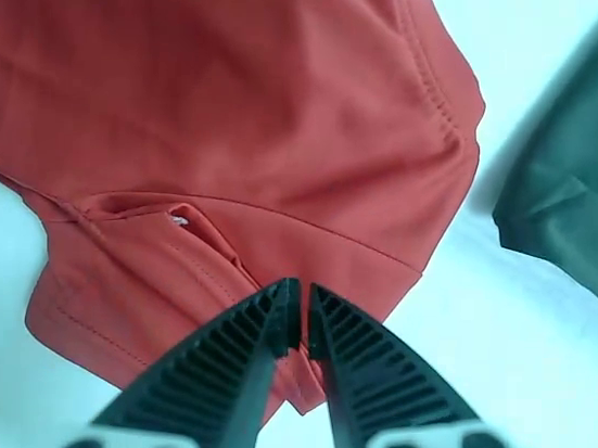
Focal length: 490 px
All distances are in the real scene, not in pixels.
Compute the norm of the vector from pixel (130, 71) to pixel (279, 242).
Approx. 8.8 cm
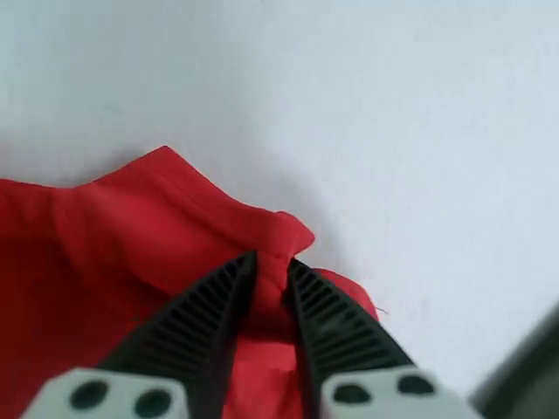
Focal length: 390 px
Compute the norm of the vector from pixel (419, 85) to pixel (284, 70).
Approx. 6.3 cm
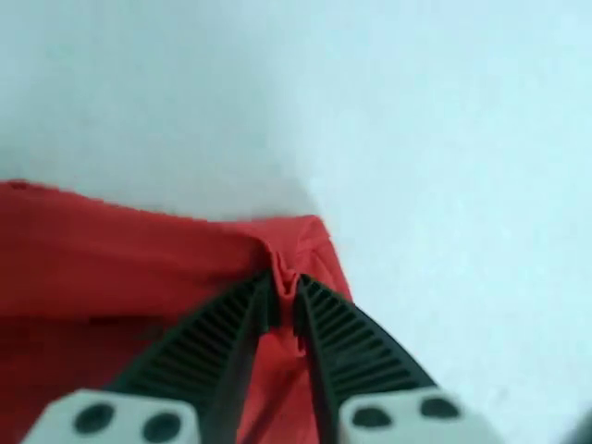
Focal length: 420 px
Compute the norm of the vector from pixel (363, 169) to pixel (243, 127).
Approx. 4.6 cm
